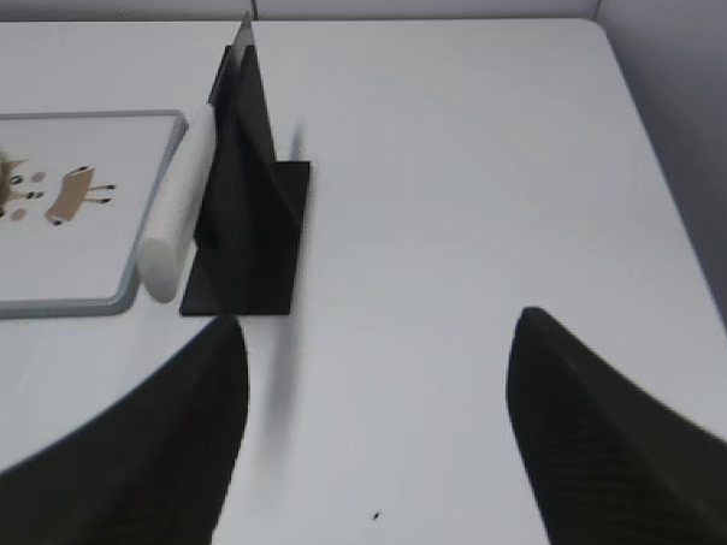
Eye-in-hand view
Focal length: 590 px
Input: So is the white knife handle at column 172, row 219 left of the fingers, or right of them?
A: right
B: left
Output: B
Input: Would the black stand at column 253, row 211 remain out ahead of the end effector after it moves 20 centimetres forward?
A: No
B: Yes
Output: B
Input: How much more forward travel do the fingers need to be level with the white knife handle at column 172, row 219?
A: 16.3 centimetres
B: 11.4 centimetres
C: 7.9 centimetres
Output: A
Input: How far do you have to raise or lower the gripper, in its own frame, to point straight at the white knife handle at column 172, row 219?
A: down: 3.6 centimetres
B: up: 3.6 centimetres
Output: A
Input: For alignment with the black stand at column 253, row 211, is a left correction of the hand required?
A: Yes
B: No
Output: A
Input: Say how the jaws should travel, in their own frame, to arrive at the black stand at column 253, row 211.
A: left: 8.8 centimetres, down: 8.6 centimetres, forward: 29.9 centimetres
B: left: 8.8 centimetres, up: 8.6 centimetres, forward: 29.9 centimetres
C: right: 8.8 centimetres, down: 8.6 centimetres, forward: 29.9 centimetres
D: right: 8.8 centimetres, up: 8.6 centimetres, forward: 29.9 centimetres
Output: A
